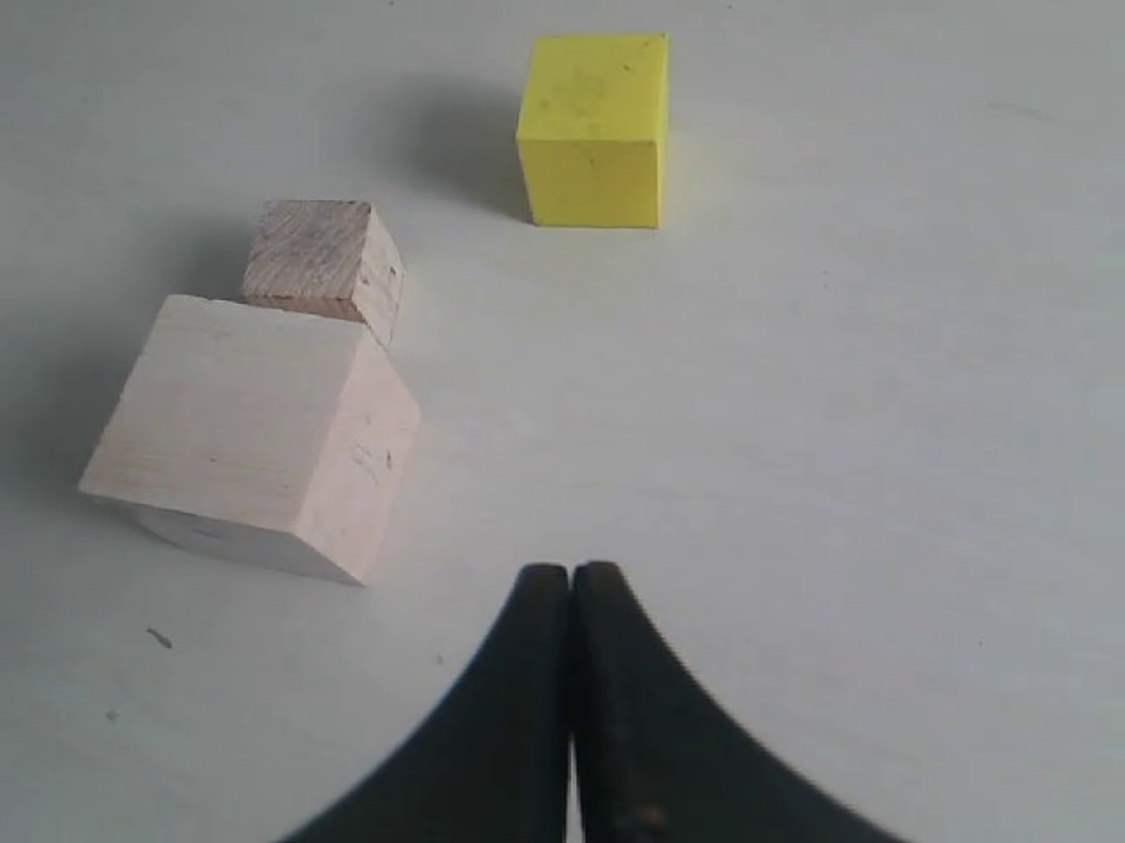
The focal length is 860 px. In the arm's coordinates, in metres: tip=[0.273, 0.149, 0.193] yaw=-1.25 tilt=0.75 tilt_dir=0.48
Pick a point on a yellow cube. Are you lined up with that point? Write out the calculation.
Yellow cube: pixel (591, 136)
Where the gripper would land if it went straight down: (631, 701)
Gap right in the picture ≈ -0.012 m
Gap up in the picture ≈ 0.222 m
Picture right, in the arm's axes = (cos(yaw), sin(yaw)) = (cos(-1.25), sin(-1.25)) = (0.315, -0.949)
Picture up, in the arm's axes = (-sin(yaw), cos(yaw)) = (0.949, 0.315)
Move = gap right × picture right + gap up × picture up = -0.012 × (0.315, -0.949) + 0.222 × (0.949, 0.315) = (0.207, 0.081) m
New position = tip + move = (0.273, 0.149) + (0.207, 0.081) = (0.480, 0.230) m
Distance to move = √(0.207² + 0.081²) = 0.222 m
Lined up (within 0.02 m)? 0.222 ≥ 0.02, so no
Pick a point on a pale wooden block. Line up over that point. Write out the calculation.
Pale wooden block: pixel (255, 443)
Where the gripper would land if it went straight down: (631, 701)
Gap right in the picture ≈ -0.124 m
Gap up in the picture ≈ 0.079 m
Picture right, in the arm's axes = (cos(yaw), sin(yaw)) = (cos(-1.25), sin(-1.25)) = (0.315, -0.949)
Picture up, in the arm's axes = (-sin(yaw), cos(yaw)) = (0.949, 0.315)
Move = gap right × picture right + gap up × picture up = -0.124 × (0.315, -0.949) + 0.079 × (0.949, 0.315) = (0.036, 0.143) m
New position = tip + move = (0.273, 0.149) + (0.036, 0.143) = (0.309, 0.292) m
Distance to move = √(0.036² + 0.143²) = 0.147 m
Lined up to begin with (within 0.02 m)? 0.147 ≥ 0.02, so no
